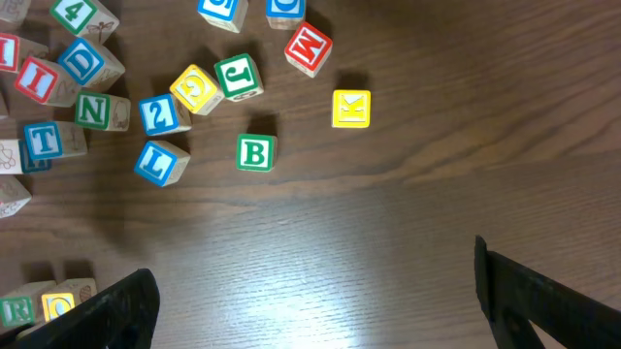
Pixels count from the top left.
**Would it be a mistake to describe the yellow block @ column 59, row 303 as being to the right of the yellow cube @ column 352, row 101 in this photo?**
Yes.

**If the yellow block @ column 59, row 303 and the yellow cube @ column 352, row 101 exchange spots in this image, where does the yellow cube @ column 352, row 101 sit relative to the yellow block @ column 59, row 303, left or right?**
Left.

